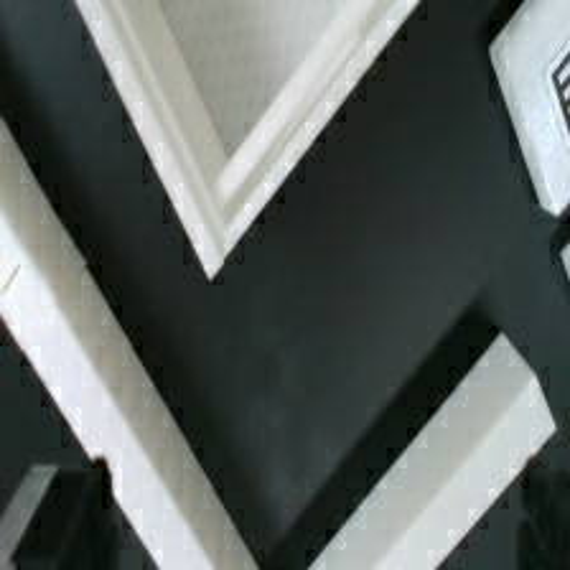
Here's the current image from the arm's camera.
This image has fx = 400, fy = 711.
Question: Camera distance of point (215, 103)?
Answer: about 185 millimetres

Question: From this vantage point, how far off is point (105, 232)?
Answer: about 197 millimetres

Question: which one closer to camera, point (370, 441) or point (550, 80)?
Answer: point (550, 80)

Question: Checking: how far is point (161, 469) from my camera right now?
Answer: about 190 millimetres

Question: Point (357, 543) — depth?
Answer: about 213 millimetres

Question: distance camera point (199, 321)
Answer: about 205 millimetres

Question: distance between point (550, 80) and point (161, 469)?
Answer: about 203 millimetres

Question: Could you tell me how far apart point (199, 321) and point (215, 103) really are?
Answer: about 62 millimetres

